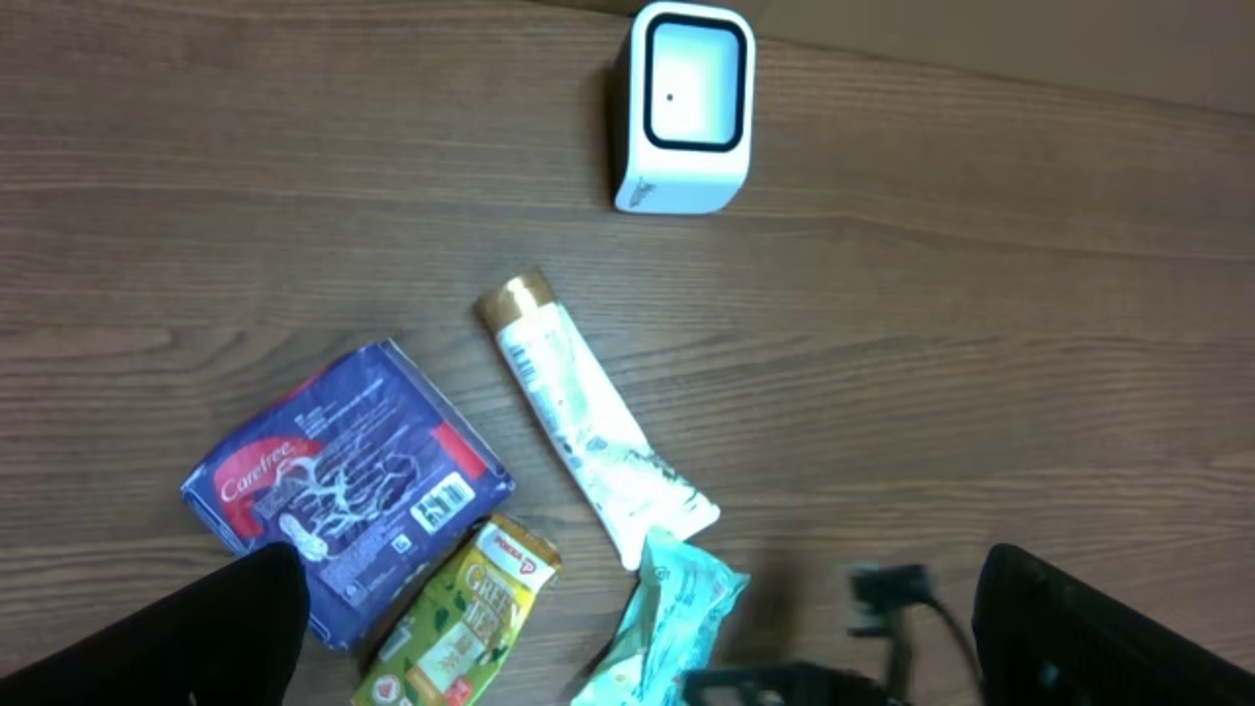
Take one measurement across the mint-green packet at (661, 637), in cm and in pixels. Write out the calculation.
Real size ≈ 6.2 cm
Endpoints: (624, 620), (708, 658)
Apparent size = √((708 − 624)² + (658 − 620)²) = 92 px
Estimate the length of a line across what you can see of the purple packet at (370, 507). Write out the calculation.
Real size ≈ 11.9 cm
Endpoints: (274, 406), (424, 563)
Apparent size = √((424 − 274)² + (563 − 406)²) = 217 px
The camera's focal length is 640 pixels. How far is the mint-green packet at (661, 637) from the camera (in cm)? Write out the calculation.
Distance = focal length × real size / apparent size = 640 × 6.2 / 92 = 43.1 cm
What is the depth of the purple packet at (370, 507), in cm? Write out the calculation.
Distance = focal length × real size / apparent size = 640 × 11.9 / 217 = 35.1 cm
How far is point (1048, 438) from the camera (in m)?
0.569
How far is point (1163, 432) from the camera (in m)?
0.611
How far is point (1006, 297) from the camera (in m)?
0.577
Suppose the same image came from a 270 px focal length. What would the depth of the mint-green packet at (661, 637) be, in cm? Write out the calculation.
Distance = focal length × real size / apparent size = 270 × 6.2 / 92 = 18.2 cm
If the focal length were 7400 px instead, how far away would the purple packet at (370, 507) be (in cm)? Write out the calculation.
Distance = focal length × real size / apparent size = 7400 × 11.9 / 217 = 405.8 cm
